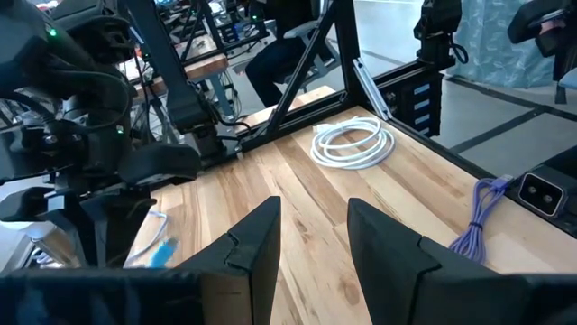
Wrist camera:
Is it pixel column 371, row 296 or pixel column 478, row 53 that's closer to the camera? Answer in a sentence.

It's pixel column 371, row 296.

Pixel column 123, row 173 and pixel column 494, row 98: how much farther off is the second one? Answer in centimetres. Tell me briefly.

Looks like 198.1 centimeters.

What's the as-the-crow-flies distance from pixel column 20, row 53 to pixel column 371, row 296? Answer in centimetres. Tell me briefly.

roughly 27.2 centimeters

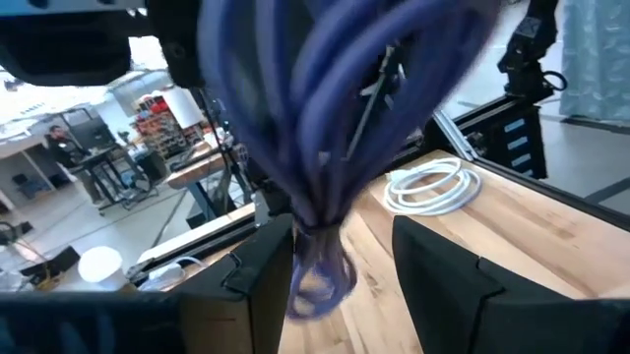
Is it pixel column 420, row 296 or pixel column 119, row 283 that's closer to the camera? Answer in a sentence.

It's pixel column 420, row 296.

Pixel column 444, row 316 and pixel column 19, row 212: how much farther off is the second one? Answer in centimetres. Tell me briefly.

Looks like 503.1 centimeters.

What's the as-the-crow-flies distance from pixel column 19, row 212 to pixel column 606, row 42? Answer in centimetres. Tell me briefly.

roughly 753.5 centimeters

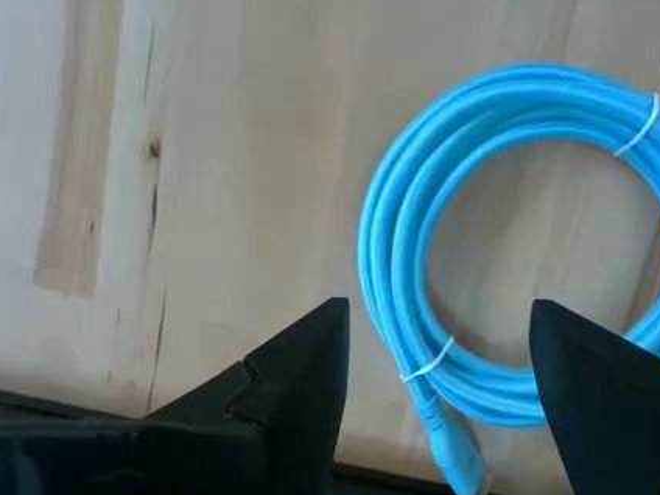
What's the as-the-crow-flies distance from pixel column 354, row 21 to pixel column 519, row 266? Answer in centimetres. Tell me briefly.

roughly 11.5 centimeters

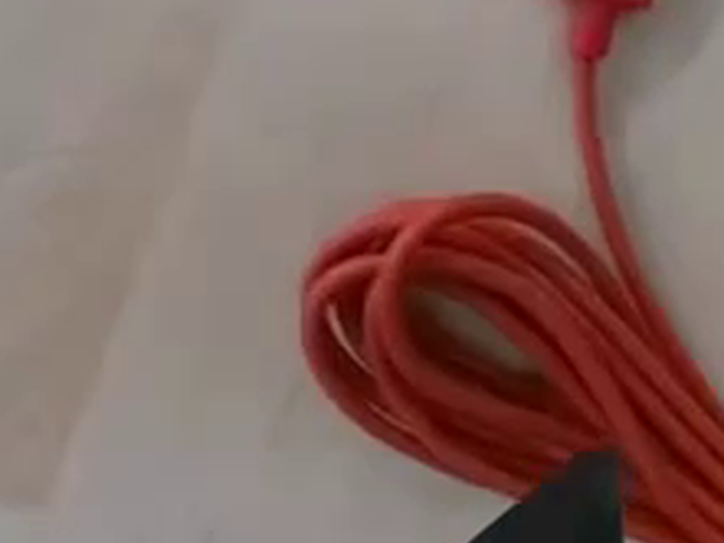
What's the as-the-crow-flies distance from pixel column 499, row 24 to pixel column 378, row 518? Answer in centimetres. Tell me briefly.

roughly 7.7 centimeters

